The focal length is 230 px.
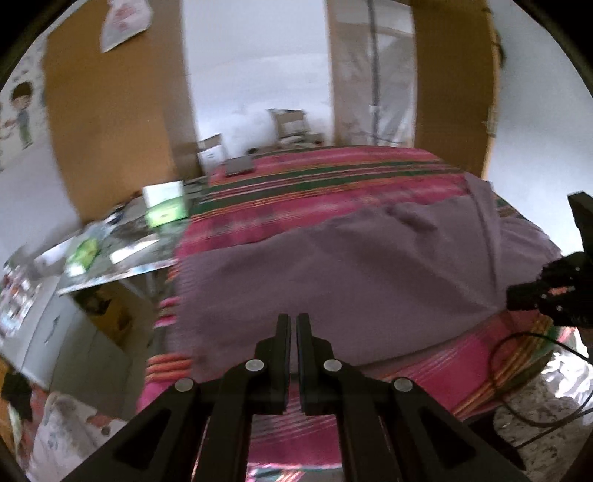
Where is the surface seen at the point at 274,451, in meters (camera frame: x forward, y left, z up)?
(0.129, 0.015, -0.147)

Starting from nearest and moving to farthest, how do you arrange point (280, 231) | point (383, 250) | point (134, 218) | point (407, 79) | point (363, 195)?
1. point (383, 250)
2. point (280, 231)
3. point (363, 195)
4. point (134, 218)
5. point (407, 79)

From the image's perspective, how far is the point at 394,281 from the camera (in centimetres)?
21.5

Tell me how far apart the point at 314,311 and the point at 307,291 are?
22 mm

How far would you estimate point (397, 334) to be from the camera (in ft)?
0.58

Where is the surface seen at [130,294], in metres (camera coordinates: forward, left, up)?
(1.128, 1.008, -0.212)

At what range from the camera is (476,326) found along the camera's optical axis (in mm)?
182

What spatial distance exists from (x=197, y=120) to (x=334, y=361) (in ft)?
5.59

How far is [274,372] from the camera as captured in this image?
7.8 centimetres

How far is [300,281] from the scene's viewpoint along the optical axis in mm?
221

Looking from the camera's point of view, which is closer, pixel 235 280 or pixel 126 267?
pixel 235 280

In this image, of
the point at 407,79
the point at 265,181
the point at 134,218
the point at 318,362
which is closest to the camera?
the point at 318,362

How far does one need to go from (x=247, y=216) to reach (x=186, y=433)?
0.35 metres

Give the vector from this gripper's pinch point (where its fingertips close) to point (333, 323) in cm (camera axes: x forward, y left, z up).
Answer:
(5.8, -3.3, -1.9)

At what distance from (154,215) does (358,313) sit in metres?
0.68

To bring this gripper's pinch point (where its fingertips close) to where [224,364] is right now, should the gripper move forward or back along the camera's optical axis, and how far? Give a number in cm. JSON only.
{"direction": "forward", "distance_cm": 3.6}

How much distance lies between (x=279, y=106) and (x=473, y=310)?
1.57m

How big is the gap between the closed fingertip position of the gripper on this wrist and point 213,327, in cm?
9.6

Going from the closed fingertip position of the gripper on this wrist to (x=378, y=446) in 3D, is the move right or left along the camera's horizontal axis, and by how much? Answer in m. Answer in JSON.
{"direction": "right", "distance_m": 0.022}

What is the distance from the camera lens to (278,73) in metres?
1.12

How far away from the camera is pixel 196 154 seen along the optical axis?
1.28 meters

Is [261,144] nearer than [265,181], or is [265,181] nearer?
[265,181]

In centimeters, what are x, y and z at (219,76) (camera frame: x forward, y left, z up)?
(108.1, 49.4, 121.0)

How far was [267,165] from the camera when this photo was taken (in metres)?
0.56

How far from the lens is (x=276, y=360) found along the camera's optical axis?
0.279 ft

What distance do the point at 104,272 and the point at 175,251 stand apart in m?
0.25

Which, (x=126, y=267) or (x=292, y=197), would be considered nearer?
(x=292, y=197)
